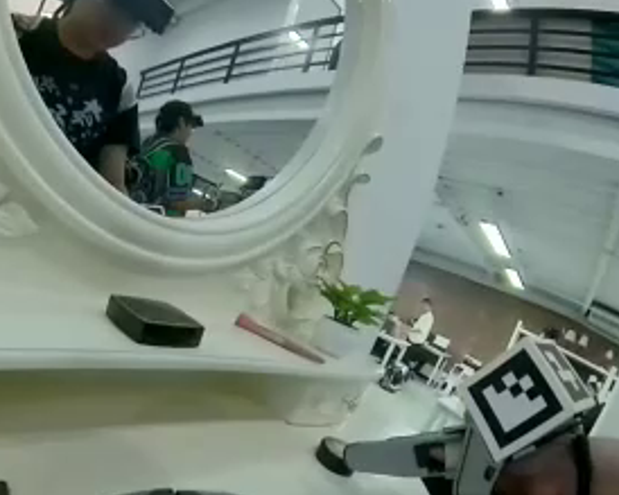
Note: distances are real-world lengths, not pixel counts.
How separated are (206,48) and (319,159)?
5106mm

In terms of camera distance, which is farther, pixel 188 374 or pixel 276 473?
pixel 188 374

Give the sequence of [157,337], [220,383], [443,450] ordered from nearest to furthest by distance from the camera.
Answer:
1. [157,337]
2. [443,450]
3. [220,383]

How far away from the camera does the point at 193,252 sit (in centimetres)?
33.5

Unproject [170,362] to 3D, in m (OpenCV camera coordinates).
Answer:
(-0.097, 0.083, 0.224)

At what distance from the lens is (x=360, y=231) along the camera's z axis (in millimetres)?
599

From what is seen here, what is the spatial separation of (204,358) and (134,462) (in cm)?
10.2

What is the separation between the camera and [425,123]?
745mm

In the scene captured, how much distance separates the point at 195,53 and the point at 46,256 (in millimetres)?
5440

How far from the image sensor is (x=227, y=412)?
353mm

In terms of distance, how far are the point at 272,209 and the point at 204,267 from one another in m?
0.119

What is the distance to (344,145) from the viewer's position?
50.9cm

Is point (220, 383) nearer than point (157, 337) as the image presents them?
No

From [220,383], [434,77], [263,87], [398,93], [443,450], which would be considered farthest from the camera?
[263,87]

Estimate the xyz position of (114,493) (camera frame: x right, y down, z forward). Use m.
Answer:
(-0.117, 0.162, 0.160)

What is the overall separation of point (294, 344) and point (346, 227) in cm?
23.2

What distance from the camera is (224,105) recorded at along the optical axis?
4336 millimetres

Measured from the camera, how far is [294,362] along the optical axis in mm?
351

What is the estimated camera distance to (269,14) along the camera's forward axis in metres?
4.292

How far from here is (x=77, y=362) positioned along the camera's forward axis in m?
0.161

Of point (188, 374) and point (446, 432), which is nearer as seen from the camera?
point (446, 432)

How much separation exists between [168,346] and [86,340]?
0.066m

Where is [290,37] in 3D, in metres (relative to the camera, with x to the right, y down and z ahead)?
(-0.083, -2.636, 4.253)
